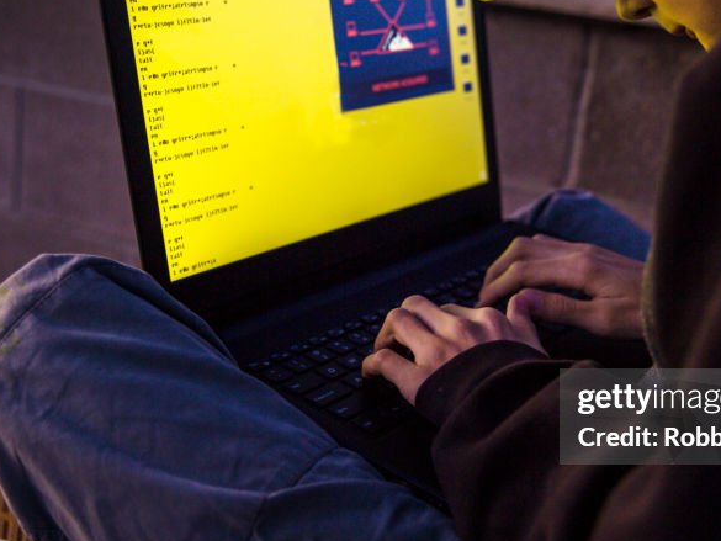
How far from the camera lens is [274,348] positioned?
0.85m

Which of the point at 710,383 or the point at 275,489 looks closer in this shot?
the point at 710,383

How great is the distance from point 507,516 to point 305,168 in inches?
19.1

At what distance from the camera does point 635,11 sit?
71cm

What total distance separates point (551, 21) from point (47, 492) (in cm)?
114

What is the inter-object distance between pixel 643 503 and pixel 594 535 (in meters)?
0.04

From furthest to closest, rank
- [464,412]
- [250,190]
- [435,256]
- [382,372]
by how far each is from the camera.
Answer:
[435,256] → [250,190] → [382,372] → [464,412]

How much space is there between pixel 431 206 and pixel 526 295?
11.4 inches

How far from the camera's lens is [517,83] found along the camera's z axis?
5.24 feet

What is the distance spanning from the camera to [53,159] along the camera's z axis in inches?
76.8

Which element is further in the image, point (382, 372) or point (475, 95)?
point (475, 95)

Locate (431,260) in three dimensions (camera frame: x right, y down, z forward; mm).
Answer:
(77, -11, 1091)

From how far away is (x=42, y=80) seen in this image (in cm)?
192

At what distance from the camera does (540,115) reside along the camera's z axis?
1.59 m

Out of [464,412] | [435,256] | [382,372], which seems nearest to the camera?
[464,412]

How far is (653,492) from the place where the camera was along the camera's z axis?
1.57 feet

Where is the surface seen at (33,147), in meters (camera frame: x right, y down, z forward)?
(-0.61, -0.23, 1.97)

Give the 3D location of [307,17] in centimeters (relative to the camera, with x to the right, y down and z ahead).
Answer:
(-5, -24, 96)

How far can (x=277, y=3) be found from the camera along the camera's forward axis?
3.05 ft

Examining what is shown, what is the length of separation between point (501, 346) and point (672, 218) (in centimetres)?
23

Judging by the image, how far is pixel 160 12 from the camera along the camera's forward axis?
2.69 ft

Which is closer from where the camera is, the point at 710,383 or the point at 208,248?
the point at 710,383

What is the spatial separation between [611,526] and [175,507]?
0.26 m
